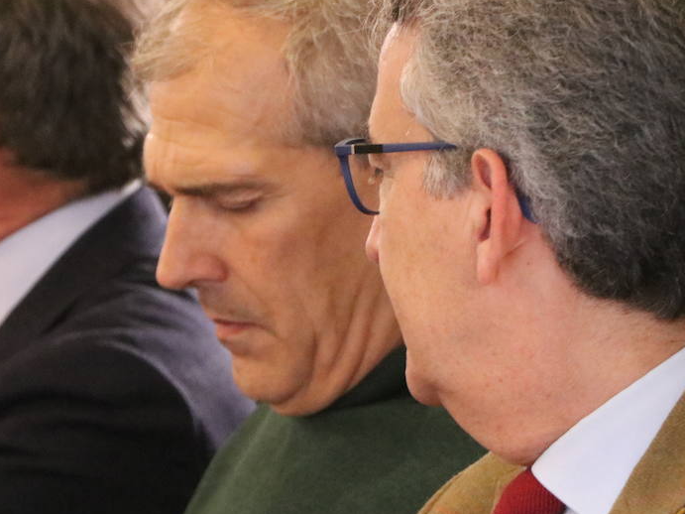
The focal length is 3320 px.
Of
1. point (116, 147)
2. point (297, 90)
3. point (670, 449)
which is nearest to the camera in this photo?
point (670, 449)

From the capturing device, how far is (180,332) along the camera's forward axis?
3.98 meters

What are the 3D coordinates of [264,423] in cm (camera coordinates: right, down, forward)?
(-9, 19, 372)

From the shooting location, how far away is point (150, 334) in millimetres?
3885

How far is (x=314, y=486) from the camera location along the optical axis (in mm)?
3376

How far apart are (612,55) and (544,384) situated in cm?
30

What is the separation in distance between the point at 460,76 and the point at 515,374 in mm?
232

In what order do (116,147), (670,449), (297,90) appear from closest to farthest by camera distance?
(670,449) < (297,90) < (116,147)

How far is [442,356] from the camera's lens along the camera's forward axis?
257 centimetres

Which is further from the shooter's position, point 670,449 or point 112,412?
point 112,412

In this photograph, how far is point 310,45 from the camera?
334 centimetres

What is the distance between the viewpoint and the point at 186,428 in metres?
3.82

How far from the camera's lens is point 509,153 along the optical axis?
240cm

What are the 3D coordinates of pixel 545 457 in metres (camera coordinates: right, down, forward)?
(0.15, 0.15, 2.49)

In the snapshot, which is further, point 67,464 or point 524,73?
point 67,464

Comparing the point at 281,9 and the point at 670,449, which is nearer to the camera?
the point at 670,449

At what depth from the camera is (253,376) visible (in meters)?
3.46

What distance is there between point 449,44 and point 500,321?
211 millimetres

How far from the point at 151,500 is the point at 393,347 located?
48 centimetres

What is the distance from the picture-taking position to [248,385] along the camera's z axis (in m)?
3.45

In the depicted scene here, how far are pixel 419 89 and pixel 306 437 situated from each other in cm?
103

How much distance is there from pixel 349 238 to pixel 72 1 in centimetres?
108

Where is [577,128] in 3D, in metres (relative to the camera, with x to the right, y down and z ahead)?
(0.16, -0.09, 2.31)
